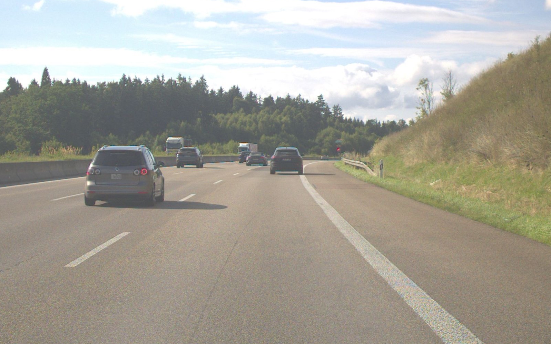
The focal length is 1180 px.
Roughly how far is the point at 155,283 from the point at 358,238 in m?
7.07

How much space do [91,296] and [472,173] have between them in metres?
36.7

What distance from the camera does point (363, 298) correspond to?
39.3ft

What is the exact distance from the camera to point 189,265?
15.3m

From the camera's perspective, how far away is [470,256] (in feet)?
55.1

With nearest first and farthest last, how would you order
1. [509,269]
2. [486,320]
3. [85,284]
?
[486,320]
[85,284]
[509,269]

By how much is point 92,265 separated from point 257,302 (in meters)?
4.19

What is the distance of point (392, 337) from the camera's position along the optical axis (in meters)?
9.66

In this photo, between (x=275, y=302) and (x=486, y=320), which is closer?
(x=486, y=320)

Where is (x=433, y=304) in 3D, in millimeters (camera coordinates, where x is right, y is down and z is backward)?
(1537, 1282, -11516)

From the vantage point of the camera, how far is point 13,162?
48101 millimetres

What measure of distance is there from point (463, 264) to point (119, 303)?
569 centimetres

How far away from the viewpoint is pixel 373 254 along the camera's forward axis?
16.9 meters

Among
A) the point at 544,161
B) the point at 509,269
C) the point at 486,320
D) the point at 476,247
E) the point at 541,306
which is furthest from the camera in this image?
the point at 544,161

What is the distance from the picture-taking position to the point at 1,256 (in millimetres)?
16142

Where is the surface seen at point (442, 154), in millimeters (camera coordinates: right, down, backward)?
(9093, -951, -64628)

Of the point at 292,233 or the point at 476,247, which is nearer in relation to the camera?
the point at 476,247

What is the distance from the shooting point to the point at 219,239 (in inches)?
757

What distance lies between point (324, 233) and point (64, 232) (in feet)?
15.0

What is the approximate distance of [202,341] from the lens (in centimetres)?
931

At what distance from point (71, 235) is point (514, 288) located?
9.20m

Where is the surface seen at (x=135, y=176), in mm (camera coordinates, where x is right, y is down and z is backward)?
(-3326, 102, -28078)
